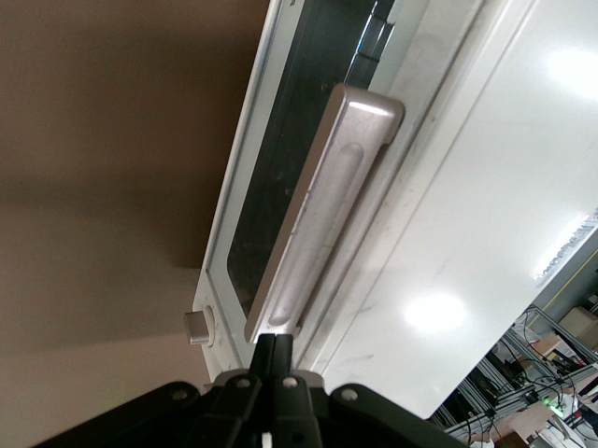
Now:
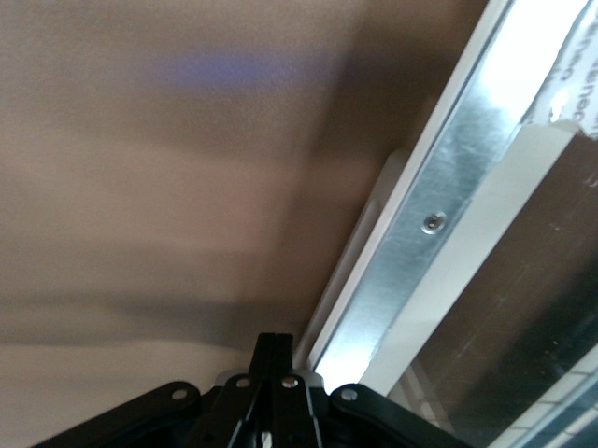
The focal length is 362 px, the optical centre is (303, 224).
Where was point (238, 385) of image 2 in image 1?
on the gripper
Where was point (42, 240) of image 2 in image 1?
out of view
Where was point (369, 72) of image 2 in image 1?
out of view
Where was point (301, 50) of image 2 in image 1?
out of view
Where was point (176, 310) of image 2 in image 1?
out of view
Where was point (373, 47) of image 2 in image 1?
out of view
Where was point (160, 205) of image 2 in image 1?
out of view
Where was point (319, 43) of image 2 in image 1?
out of view
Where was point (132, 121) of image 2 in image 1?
out of view
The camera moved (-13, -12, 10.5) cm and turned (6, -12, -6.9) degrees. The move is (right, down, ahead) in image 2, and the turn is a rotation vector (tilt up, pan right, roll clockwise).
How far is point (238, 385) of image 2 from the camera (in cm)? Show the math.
Match in image 1: it moves with the camera, so can't triangulate
Estimated depth ≈ 10.6 cm
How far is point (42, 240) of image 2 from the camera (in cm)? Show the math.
Match in image 1: out of view, so can't triangulate
Estimated depth ≈ 11.9 cm
